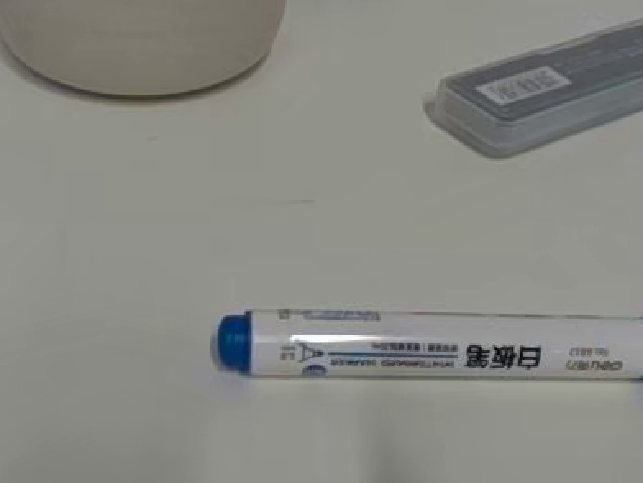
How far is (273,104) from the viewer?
380 millimetres

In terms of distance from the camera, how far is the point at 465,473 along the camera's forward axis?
0.797 ft

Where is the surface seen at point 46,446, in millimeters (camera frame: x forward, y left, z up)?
(238, 64, -47)

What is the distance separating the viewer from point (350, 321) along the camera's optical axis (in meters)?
0.265

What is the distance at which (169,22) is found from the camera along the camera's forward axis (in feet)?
1.147

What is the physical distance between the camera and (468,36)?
1.434 feet

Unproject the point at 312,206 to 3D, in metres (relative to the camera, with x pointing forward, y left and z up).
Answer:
(0.330, 0.004, 0.010)

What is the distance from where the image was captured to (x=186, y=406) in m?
0.252

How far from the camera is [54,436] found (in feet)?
0.790

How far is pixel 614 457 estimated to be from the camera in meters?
0.251

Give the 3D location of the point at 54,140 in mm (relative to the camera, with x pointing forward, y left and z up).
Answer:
(350, 89, 33)

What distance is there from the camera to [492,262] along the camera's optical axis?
31.3 centimetres

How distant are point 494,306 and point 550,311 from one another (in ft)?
0.049

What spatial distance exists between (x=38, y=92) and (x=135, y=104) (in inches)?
1.39

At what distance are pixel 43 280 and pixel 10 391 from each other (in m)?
0.045
